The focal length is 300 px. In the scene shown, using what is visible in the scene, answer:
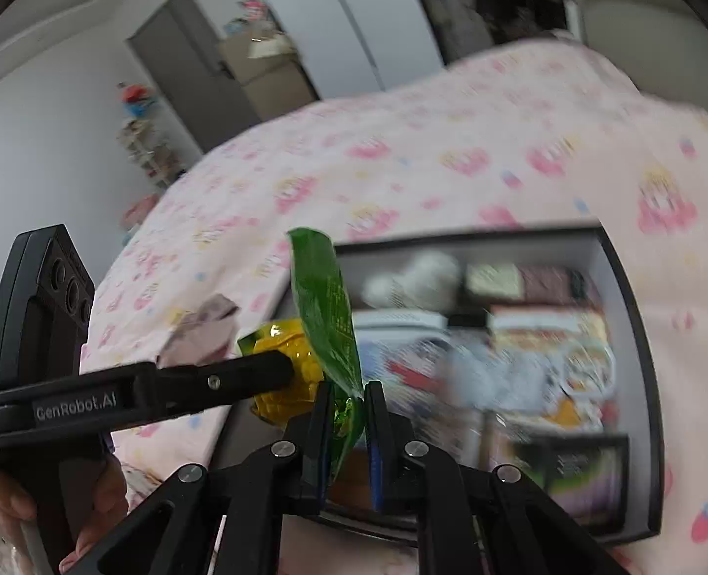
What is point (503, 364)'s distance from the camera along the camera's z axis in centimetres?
20.5

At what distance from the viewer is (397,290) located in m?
0.27

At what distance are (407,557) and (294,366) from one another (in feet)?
0.51

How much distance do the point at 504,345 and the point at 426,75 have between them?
1.75 m

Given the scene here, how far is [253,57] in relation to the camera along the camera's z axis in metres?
1.35

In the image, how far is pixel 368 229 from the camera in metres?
0.44

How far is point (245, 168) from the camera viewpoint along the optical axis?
852mm

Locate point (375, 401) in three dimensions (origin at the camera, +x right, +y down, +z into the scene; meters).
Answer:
(0.008, 0.040, 0.103)

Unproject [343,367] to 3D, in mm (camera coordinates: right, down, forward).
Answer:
(-4, 31, 116)

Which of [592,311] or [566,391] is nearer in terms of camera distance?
[566,391]

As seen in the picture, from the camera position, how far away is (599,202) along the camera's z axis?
0.865 ft

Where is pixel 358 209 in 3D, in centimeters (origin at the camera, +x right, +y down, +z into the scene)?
(0.7, -12.7, 48.5)

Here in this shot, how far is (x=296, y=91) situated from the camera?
1.66 meters

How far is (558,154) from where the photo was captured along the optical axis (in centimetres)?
32.0

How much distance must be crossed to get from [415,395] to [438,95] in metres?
0.80

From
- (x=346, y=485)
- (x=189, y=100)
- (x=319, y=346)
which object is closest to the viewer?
(x=319, y=346)

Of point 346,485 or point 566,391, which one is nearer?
point 566,391

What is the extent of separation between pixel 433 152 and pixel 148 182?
2.56 metres

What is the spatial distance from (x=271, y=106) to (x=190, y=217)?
1428 millimetres

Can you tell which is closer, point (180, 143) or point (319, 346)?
point (319, 346)

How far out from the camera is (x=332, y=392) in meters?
0.11

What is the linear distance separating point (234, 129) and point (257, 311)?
8.499 feet

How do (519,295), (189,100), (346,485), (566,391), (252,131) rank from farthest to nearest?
(189,100)
(252,131)
(519,295)
(346,485)
(566,391)
